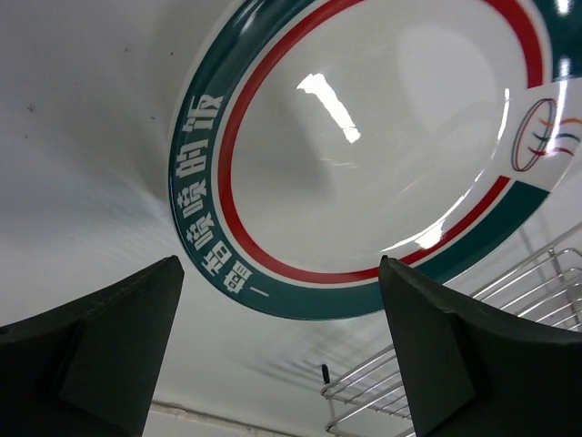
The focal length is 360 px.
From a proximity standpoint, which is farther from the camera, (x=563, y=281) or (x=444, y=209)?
(x=563, y=281)

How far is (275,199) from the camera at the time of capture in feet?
0.557

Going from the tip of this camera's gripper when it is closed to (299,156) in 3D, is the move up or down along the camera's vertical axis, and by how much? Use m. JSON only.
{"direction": "up", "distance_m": 0.047}

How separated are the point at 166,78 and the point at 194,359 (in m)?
0.187

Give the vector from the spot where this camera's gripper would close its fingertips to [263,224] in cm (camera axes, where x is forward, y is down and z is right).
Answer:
(2.8, -1.6, -0.9)

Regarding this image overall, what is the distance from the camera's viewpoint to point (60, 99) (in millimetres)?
121

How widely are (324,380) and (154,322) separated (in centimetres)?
22.8

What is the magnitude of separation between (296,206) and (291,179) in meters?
0.015

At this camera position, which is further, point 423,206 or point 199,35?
point 423,206

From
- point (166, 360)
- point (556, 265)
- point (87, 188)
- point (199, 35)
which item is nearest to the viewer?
point (199, 35)

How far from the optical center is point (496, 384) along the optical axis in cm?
6.3

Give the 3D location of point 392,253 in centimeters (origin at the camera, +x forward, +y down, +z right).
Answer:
(21.8, 2.1, 6.0)

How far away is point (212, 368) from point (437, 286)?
20.3 cm

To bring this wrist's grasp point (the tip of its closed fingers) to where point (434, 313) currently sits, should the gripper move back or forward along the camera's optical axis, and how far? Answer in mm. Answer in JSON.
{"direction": "back", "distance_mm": 59}

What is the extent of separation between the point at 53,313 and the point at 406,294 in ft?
0.319

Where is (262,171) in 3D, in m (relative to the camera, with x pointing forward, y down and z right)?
(0.159, -0.021, -0.014)

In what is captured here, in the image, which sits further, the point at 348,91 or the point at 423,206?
the point at 423,206

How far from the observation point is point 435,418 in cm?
9.1

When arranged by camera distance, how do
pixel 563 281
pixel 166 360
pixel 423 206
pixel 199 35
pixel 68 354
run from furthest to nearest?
pixel 563 281 > pixel 166 360 > pixel 423 206 > pixel 199 35 > pixel 68 354

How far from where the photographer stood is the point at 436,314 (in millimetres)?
89

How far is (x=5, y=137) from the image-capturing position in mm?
124

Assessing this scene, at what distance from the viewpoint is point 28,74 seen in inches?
4.48

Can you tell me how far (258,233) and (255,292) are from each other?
0.033 metres

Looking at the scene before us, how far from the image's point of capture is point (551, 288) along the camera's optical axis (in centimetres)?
31.9

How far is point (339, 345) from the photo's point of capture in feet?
0.942

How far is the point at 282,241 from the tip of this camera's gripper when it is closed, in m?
0.039

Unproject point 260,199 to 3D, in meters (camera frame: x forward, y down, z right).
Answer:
(0.167, -0.009, -0.016)
